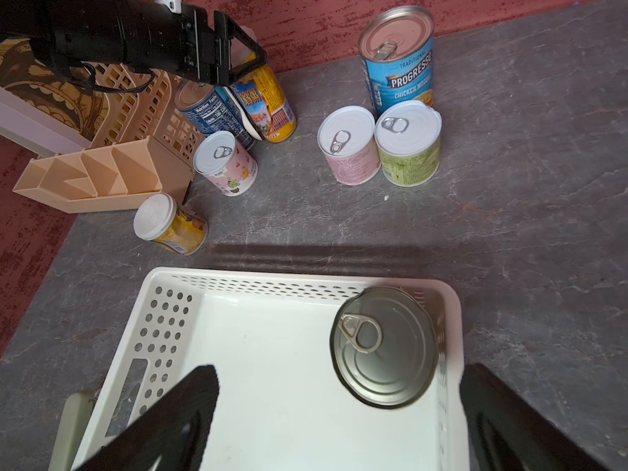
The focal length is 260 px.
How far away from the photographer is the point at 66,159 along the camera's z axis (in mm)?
523

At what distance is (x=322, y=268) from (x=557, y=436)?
0.935ft

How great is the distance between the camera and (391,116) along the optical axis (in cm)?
31.1

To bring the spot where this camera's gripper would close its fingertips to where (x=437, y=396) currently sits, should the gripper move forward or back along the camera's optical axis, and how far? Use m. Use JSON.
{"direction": "forward", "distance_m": 0.143}

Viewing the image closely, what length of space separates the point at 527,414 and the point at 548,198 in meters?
0.294

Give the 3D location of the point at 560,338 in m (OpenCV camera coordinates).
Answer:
(0.223, 0.087, 0.223)

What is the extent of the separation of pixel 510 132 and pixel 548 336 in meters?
0.224

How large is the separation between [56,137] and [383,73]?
56.6 centimetres

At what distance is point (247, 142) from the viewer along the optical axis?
46.5 cm

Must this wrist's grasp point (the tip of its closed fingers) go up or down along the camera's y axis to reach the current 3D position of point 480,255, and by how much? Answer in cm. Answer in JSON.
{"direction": "up", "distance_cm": 2.9}

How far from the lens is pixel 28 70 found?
1.507 ft

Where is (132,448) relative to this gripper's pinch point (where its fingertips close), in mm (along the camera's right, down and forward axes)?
(-50, -3, -30)

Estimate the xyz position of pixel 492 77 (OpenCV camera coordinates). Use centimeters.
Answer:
(25.1, -20.7, 34.8)

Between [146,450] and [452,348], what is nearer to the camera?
[146,450]

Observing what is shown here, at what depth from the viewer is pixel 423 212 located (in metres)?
0.315

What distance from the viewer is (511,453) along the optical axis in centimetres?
7.3

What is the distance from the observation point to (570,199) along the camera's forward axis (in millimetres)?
258

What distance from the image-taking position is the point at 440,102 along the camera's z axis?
14.38 inches

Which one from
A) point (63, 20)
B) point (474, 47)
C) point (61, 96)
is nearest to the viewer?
point (63, 20)

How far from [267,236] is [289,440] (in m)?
0.231

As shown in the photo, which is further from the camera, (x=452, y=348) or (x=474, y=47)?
(x=474, y=47)

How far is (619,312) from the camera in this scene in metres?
0.213

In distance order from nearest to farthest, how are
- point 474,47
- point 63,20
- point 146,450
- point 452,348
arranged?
point 146,450 → point 452,348 → point 63,20 → point 474,47

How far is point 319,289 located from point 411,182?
0.566 feet

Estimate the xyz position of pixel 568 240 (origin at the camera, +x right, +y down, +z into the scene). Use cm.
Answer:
(25.7, 0.5, 24.6)

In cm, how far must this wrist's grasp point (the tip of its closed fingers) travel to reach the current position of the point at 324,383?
21.4
